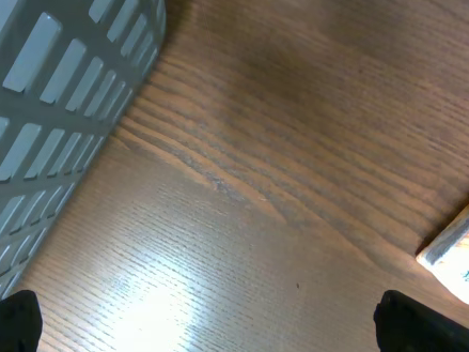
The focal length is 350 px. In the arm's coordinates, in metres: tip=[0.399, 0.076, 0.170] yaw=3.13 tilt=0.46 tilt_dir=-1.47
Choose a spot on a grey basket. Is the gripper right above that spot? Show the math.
Grey basket: at (3, 75)
Spot straight below the gripper: (216, 231)
Gap right in the picture: about -0.060 m
Gap up in the picture: about 0.067 m
Picture right, in the arm's axes = (cos(yaw), sin(yaw)) = (cos(3.13), sin(3.13)) = (-1.000, 0.012)
Picture up, in the arm's axes = (-sin(yaw), cos(yaw)) = (-0.012, -1.000)
Move = gap right * picture right + gap up * picture up = -0.060 * (-1.000, 0.012) + 0.067 * (-0.012, -1.000) = (0.059, -0.068) m
Target = tip + move = (0.399, 0.076) + (0.059, -0.068) = (0.458, 0.008) m
Length of the move = sqrt(0.059^2 + (-0.068)^2) = 0.090 m
Lined up (within 0.02 m)? 0.090 >= 0.02, so no
